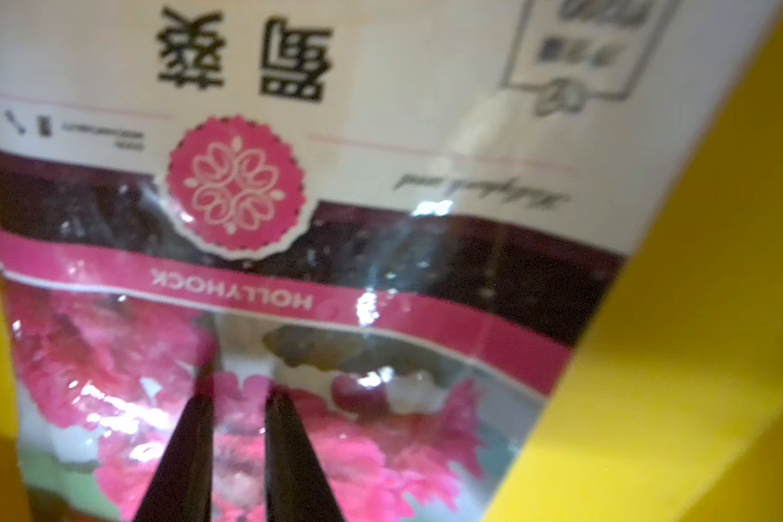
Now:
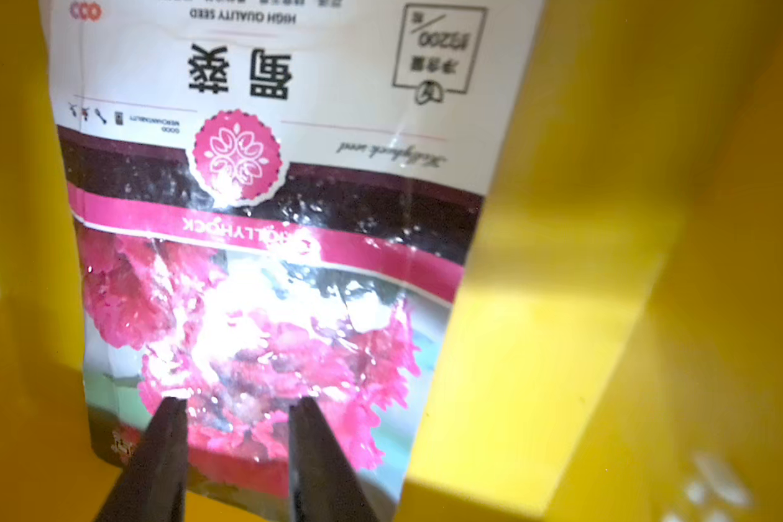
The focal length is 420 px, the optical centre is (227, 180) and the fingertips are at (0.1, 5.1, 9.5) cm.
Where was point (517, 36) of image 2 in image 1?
[743, 6]
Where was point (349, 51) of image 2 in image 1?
[434, 26]
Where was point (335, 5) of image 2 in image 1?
out of view
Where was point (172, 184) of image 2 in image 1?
[133, 224]
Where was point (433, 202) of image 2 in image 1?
[537, 258]
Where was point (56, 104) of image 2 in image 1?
out of view
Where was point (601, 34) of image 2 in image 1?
out of view
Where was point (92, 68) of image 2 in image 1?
out of view
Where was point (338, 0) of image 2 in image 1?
out of view
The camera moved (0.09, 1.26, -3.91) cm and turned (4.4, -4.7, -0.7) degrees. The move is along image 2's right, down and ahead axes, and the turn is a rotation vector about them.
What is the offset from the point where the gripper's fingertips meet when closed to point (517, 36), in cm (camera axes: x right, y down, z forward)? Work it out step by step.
Same point in image 1: (743, 6)
Lens distortion: small
Without the rotation = (743, 6) rotated by (-4.4, 4.7, 0.7) degrees = (823, 32)
Disparity in x = 823 - 517 = 306 px
Pixels from centre = 823 - 227 = 596 px
Depth = (focal length · move right - pixels from centre · move ahead) / disparity = (420 · 0.09 - 596 · (-3.91)) / 306 = (37.8 - (-2330.36)) / 306 = 2368.16 / 306 = 7.7 cm
Right of the camera ≈ 5.3 cm
Down from the camera ≈ -2.5 cm
Offset = (right, down, depth) - fingertips = (5.3, -2.5, 7.7) - (0.1, 5.1, 9.5) = (5.2, -7.6, -1.8) cm
Would closing now pinch that exact spot? no
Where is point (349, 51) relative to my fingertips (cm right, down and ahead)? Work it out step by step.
Same point in image 1: (434, 26)
Lens distortion: small
Without the rotation = (434, 26) rotated by (-4.4, 4.7, 0.7) degrees = (475, 58)
Disparity in x = 475 - 349 = 126 px
Pixels from centre = 475 - 227 = 248 px
Depth = (focal length · move right - pixels from centre · move ahead) / disparity = (420 · 0.09 - 248 · (-3.91)) / 126 = (37.8 - (-969.68)) / 126 = 1007.48 / 126 = 8.0 cm
Right of the camera ≈ 2.3 cm
Down from the camera ≈ -2.3 cm
Offset = (right, down, depth) - fingertips = (2.3, -2.3, 8.0) - (0.1, 5.1, 9.5) = (2.2, -7.4, -1.5) cm
Would closing now pinch that exact spot? no
